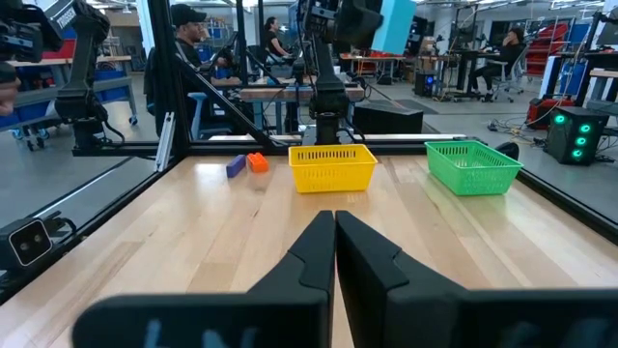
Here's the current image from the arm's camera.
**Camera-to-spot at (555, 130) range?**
~10.9 ft

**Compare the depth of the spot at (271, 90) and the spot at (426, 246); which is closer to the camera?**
the spot at (426, 246)

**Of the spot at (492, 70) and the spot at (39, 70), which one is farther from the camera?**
the spot at (492, 70)

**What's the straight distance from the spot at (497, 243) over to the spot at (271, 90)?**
~5.9 ft

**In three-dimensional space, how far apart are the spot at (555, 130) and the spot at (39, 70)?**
~18.7 ft

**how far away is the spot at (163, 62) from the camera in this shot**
~2.3 ft

